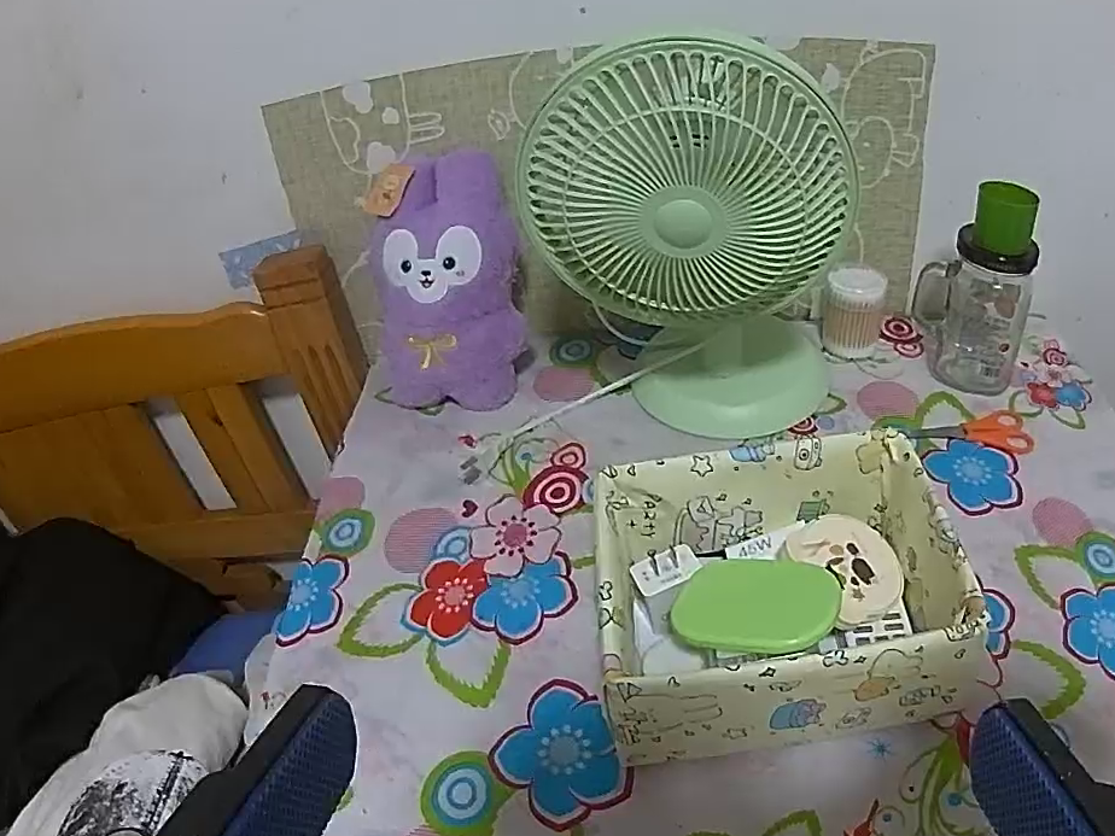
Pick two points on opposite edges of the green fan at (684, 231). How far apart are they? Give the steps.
Real size ≈ 21.3 cm
Opposite edges: (516, 205), (836, 255)
Size in pixels = √((836 − 516)² + (255 − 205)²) = 324 px
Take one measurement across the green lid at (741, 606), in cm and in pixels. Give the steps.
Real size ≈ 9.0 cm
Opposite edges: (674, 603), (838, 611)
Size in pixels = √((838 − 674)² + (611 − 603)²) = 164 px
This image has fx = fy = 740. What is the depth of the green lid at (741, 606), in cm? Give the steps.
Distance = focal length × real size ÷ size in pixels = 740 × 9.0 ÷ 164 = 40.6 cm
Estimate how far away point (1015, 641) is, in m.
0.441
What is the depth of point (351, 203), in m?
0.609
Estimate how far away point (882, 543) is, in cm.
45.7
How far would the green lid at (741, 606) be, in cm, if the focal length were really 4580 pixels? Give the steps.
Distance = focal length × real size ÷ size in pixels = 4580 × 9.0 ÷ 164 = 251.3 cm
